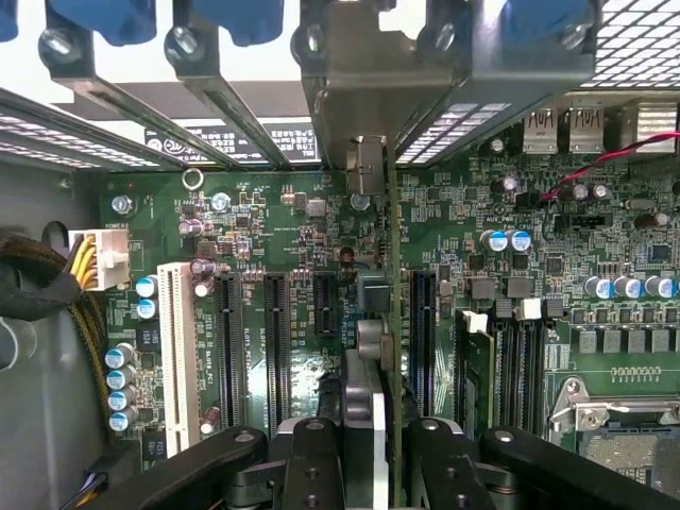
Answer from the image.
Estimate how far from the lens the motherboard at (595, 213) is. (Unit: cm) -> About 17.6 cm.
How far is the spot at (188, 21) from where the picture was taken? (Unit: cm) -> Maybe 6.3 cm.
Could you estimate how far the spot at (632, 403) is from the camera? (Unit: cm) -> The camera is 17.8 cm from the spot at (632, 403).
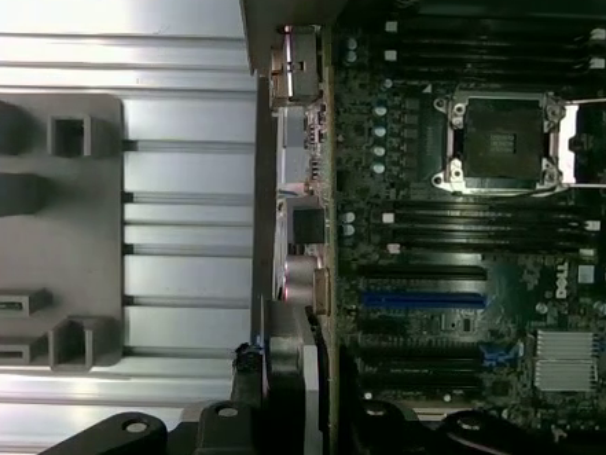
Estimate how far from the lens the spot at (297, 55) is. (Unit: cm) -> About 12.7 cm.
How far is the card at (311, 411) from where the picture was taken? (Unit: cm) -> Maybe 11.6 cm.
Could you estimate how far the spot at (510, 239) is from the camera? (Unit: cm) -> The camera is 40.6 cm from the spot at (510, 239).
